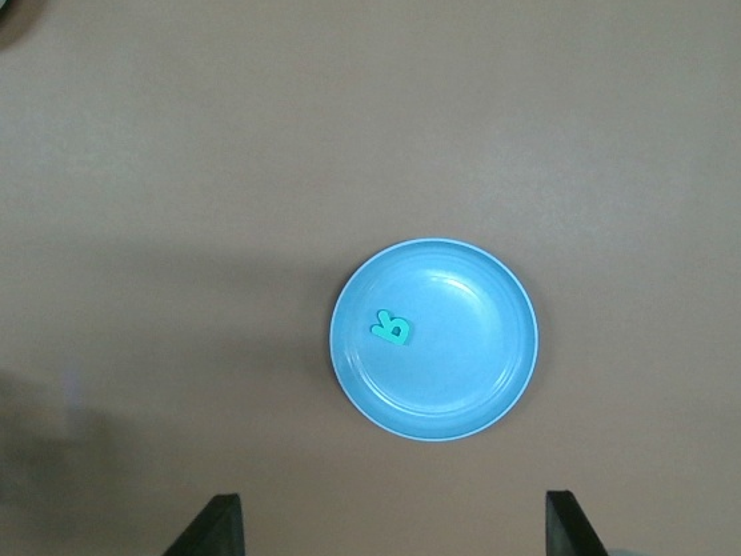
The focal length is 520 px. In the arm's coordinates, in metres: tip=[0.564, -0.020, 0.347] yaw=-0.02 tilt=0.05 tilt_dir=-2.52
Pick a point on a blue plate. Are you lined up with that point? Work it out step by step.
Blue plate: at (433, 339)
Where the gripper would land: (428, 321)
Offset right in the image ≈ 0.005 m
Offset up in the image ≈ -0.018 m
Image right, in the arm's axes = (cos(yaw), sin(yaw)) = (cos(-0.02), sin(-0.02)) = (1.000, -0.020)
Image up, in the arm's axes = (-sin(yaw), cos(yaw)) = (0.020, 1.000)
Move = offset right * image right + offset up * image up = 0.005 * (1.000, -0.020) + (-0.018) * (0.020, 1.000) = (0.005, -0.018) m
New position = tip + move = (0.564, -0.020) + (0.005, -0.018) = (0.569, -0.038) m
Distance to move = sqrt(0.005^2 + (-0.018)^2) = 0.019 m
Lined up (within 0.02 m)? 0.019 < 0.02, so yes
